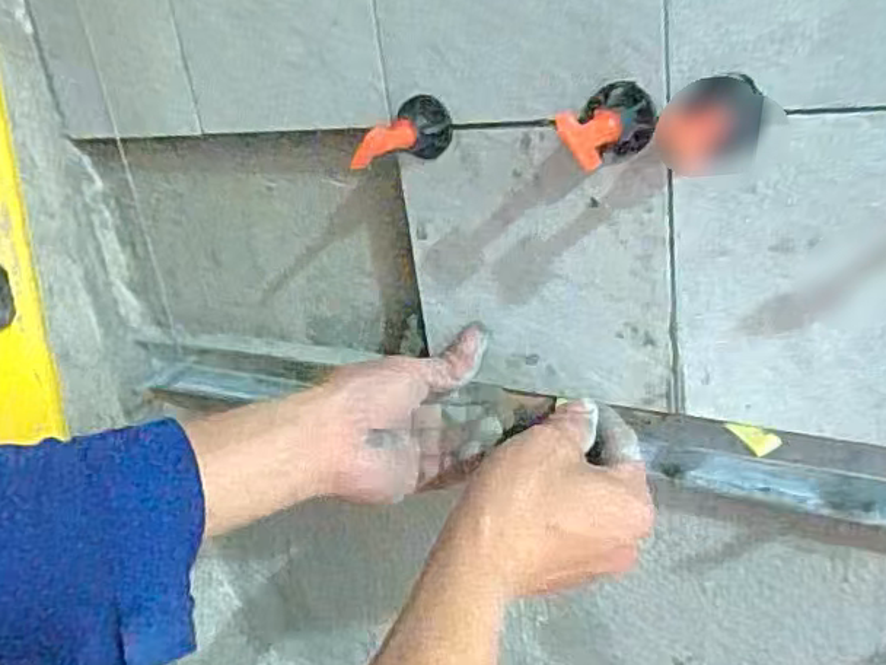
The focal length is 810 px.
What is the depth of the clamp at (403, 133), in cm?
40.3
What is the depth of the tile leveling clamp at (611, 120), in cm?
34.3
